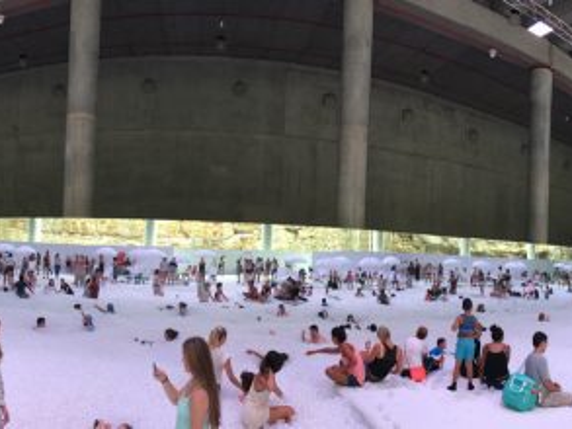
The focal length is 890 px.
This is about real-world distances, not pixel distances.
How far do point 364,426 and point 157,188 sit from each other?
27.2 meters

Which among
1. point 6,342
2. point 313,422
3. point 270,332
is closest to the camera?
point 313,422

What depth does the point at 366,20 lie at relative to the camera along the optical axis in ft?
86.0

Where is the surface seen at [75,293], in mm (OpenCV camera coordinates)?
(-4548, 1707, 19234)

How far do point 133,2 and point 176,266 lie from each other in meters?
11.1

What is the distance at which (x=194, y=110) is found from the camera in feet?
118

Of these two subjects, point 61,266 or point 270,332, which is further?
point 61,266

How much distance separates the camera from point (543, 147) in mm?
34495

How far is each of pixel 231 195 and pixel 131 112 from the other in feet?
17.2

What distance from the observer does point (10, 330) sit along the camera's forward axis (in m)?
14.0

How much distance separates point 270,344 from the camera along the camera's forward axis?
1395 cm

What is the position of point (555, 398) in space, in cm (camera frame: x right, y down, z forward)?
(316, 216, 1035)

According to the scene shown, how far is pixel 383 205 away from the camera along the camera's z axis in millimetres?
39340

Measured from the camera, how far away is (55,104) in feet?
121

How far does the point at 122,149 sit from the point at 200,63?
4699 millimetres

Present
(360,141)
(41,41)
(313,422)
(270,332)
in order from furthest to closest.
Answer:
(41,41), (360,141), (270,332), (313,422)

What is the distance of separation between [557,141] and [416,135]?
1406cm

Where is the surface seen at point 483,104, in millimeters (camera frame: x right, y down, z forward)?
(9269, -5182, 41571)

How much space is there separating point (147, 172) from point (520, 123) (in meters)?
20.6

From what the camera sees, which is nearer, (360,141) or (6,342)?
(6,342)

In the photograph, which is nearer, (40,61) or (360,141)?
(360,141)

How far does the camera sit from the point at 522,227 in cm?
4767

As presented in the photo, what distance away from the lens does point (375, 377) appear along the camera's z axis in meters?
11.3
